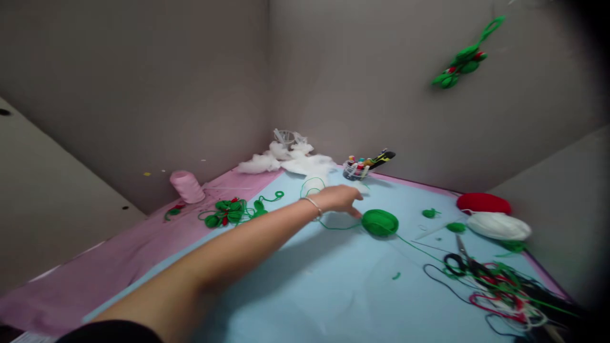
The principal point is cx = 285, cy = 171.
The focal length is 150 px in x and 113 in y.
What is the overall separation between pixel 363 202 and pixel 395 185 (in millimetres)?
169

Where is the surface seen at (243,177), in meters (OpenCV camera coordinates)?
(-0.144, 0.027, 0.511)

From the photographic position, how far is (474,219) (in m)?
0.367

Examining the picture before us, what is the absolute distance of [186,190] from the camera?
1.182ft

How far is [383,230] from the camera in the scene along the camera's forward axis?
0.308 meters

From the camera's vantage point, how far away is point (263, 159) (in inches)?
19.28

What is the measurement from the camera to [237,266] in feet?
0.560

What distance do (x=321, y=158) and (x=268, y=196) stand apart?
10.81 inches

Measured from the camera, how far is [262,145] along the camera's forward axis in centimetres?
70.9

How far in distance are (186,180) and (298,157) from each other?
35.1cm

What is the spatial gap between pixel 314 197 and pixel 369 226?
0.608ft

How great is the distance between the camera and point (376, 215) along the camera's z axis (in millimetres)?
321

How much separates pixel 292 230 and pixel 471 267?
0.373 m

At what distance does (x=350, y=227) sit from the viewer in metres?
0.357

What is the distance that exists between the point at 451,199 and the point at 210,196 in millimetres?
728

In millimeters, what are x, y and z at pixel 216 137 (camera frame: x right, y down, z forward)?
(-342, -226, 745)

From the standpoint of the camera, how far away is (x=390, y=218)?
31.2cm

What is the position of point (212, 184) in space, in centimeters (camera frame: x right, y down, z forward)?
(-22.9, 5.2, 47.0)
